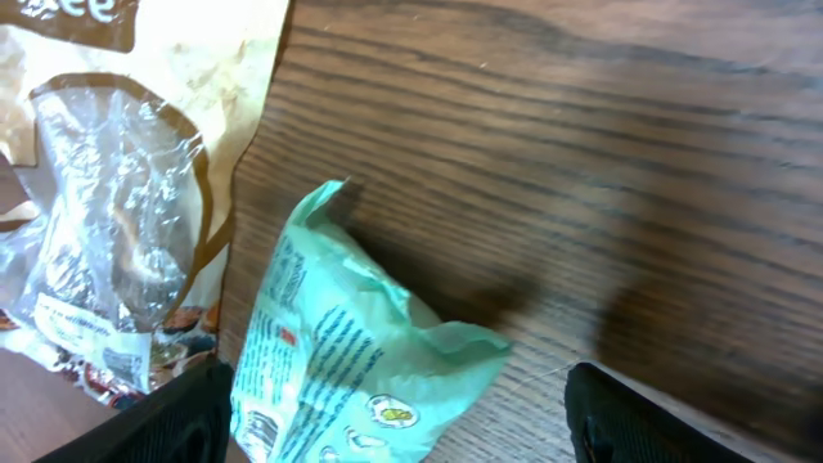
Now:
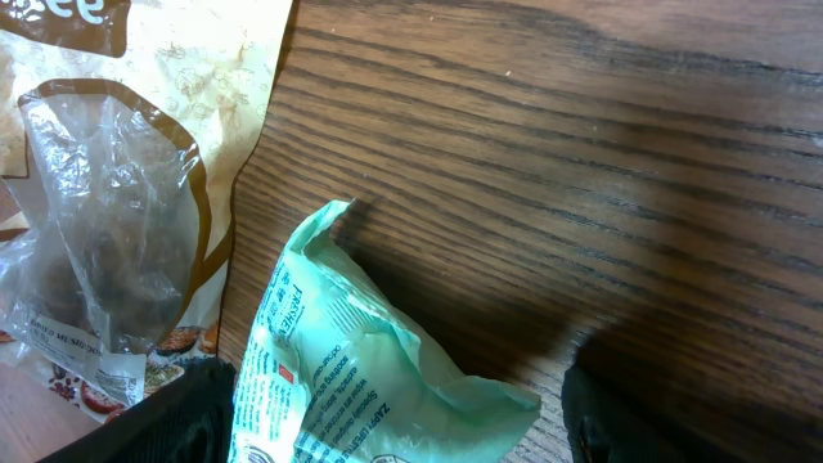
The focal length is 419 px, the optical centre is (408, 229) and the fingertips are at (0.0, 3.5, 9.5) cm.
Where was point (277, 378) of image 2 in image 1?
[279, 342]
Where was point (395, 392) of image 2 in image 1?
[387, 338]
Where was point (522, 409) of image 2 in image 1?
[496, 350]
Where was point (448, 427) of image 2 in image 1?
[433, 365]
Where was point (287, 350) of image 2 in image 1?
[289, 312]
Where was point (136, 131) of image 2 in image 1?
[144, 122]
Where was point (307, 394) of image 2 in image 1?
[308, 350]
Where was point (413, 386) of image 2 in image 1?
[403, 331]
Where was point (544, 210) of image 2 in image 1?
[516, 184]
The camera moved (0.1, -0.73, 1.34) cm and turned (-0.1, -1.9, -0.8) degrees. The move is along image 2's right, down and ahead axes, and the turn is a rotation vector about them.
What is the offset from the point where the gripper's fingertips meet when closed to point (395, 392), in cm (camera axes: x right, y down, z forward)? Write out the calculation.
In image 1: (387, 338)
Lens distortion: small
Corrected for the turn = (387, 338) rotated by (0.1, 1.9, 0.8) degrees = (399, 337)
Parallax in y = 337 - 392 = -55 px
Pixels from centre = 337 - 229 = 108 px
Depth = (focal length · move down - pixels from centre · move ahead) / parallax = (419 · (-0.73) - 108 · 1.34) / (-55) = (-305.87 - 144.72) / (-55) = -450.59 / (-55) = 8.2 cm
Right of the camera = (x - centre x) · depth / focal length = (395 - 408) · 8.2 / 419 = -0.3 cm
Down from the camera = (y - centre y) · depth / focal length = (392 - 229) · 8.2 / 419 = 3.2 cm
Offset = (right, down, depth) - fingertips = (-0.3, 3.2, 8.2) - (0.0, 3.5, 9.5) = (-0.3, -0.3, -1.3) cm
Between the fingers? yes
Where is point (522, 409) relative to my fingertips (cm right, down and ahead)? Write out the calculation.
In image 1: (496, 350)
Lens distortion: small
Corrected for the turn = (496, 350) rotated by (0.1, 1.9, 0.8) degrees = (509, 351)
Parallax in y = 351 - 409 = -58 px
Pixels from centre = 351 - 229 = 122 px
Depth = (focal length · move down - pixels from centre · move ahead) / parallax = (419 · (-0.73) - 122 · 1.34) / (-58) = (-305.87 - 163.48) / (-58) = -469.35 / (-58) = 8.1 cm
Right of the camera = (x - centre x) · depth / focal length = (522 - 408) · 8.1 / 419 = 2.2 cm
Down from the camera = (y - centre y) · depth / focal length = (409 - 229) · 8.1 / 419 = 3.5 cm
Offset = (right, down, depth) - fingertips = (2.2, 3.5, 8.1) - (0.0, 3.5, 9.5) = (2.2, 0.0, -1.4) cm
Between the fingers? maybe
